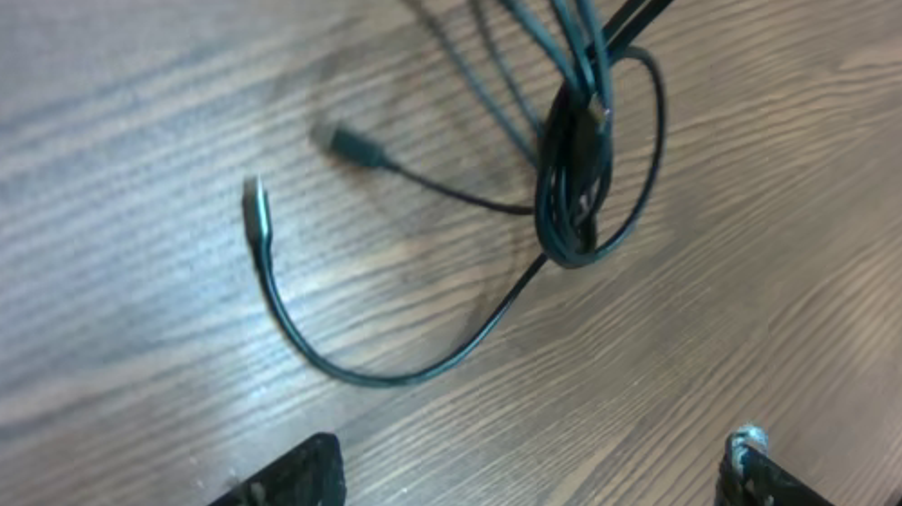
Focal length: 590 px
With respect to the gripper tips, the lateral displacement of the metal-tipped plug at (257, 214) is 133 mm left.
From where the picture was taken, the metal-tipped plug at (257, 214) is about 277 mm away.
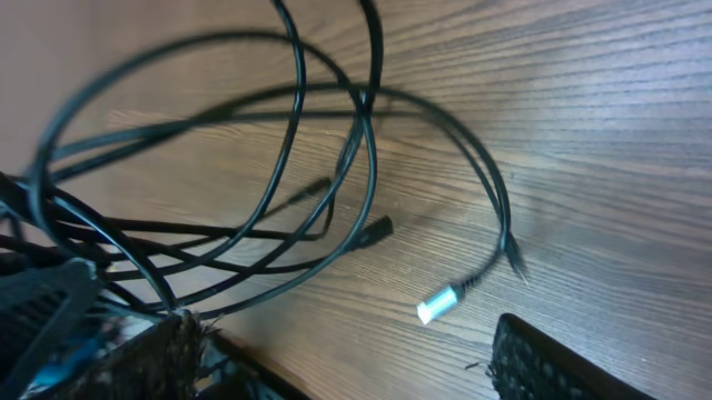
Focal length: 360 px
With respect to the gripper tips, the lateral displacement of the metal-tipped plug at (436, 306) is 82 mm right.
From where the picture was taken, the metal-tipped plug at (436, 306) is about 358 mm away.
